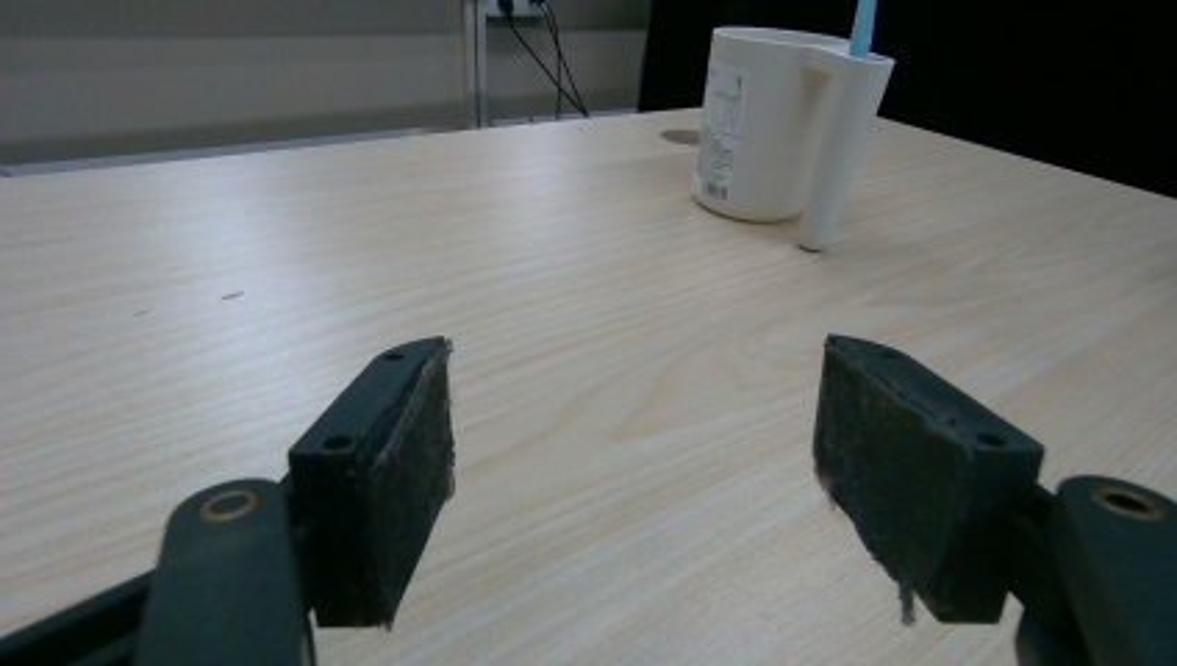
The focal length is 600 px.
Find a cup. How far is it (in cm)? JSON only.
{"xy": [795, 92], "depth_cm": 30.9}
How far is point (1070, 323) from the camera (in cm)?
28.2
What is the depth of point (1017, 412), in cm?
22.3
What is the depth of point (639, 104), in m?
1.503
